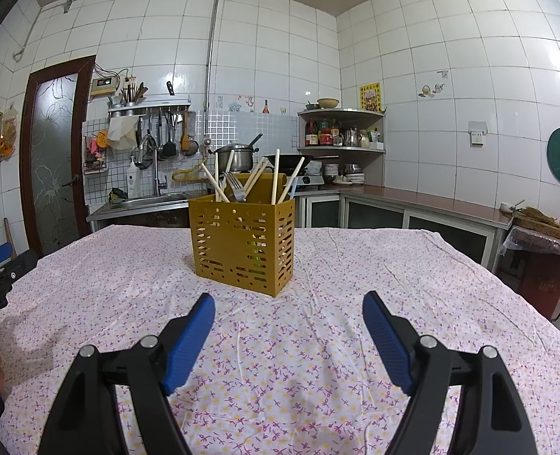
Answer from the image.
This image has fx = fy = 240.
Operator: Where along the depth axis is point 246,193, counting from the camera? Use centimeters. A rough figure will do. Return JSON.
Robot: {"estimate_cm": 38}
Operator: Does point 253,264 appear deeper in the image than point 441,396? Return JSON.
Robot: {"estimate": true}
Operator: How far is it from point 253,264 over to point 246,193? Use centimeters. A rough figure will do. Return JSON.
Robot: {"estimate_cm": 12}
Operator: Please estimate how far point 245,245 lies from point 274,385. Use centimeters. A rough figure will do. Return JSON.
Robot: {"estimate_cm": 20}
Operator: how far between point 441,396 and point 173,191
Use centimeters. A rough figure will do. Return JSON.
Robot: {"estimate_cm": 172}
